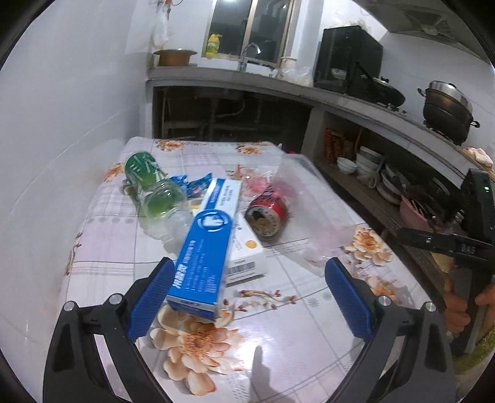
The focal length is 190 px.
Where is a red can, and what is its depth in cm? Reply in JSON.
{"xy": [267, 214], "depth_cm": 26.2}
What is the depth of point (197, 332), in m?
0.16
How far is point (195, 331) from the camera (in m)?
0.16
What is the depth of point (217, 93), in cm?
98.9
